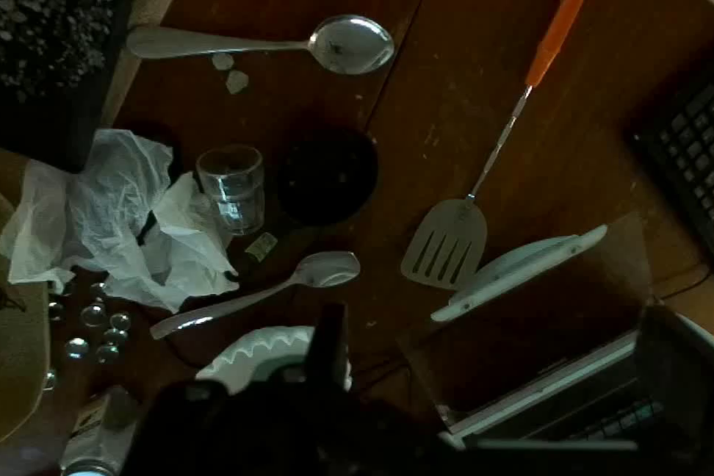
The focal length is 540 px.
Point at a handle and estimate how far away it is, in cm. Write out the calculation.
Pixel: (156, 42)
Endpoints: (127, 42), (302, 42)
Size in pixels = 302 - 127 = 175 px
True size ≈ 12.8 cm
Distance = focal length * true size / size in pixels = 540 * 12.8 / 175 = 39.5 cm
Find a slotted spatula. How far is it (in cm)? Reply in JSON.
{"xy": [446, 247], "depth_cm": 52.2}
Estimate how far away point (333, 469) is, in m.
0.095
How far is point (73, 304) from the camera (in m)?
0.485
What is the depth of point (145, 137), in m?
0.434
